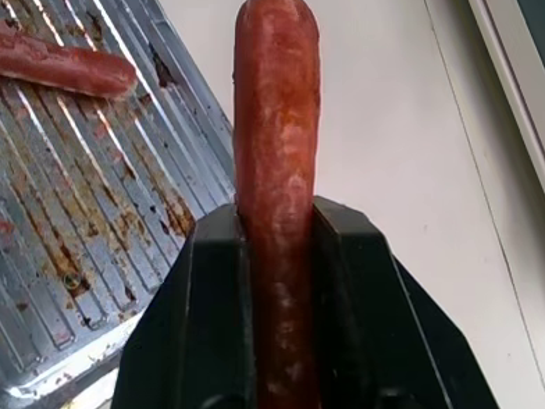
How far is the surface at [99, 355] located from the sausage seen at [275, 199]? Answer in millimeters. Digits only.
132
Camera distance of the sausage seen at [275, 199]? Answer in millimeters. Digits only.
86
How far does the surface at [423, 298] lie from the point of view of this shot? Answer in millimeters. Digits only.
71
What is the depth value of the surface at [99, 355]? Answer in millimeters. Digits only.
190
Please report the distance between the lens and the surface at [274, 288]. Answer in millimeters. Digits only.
83
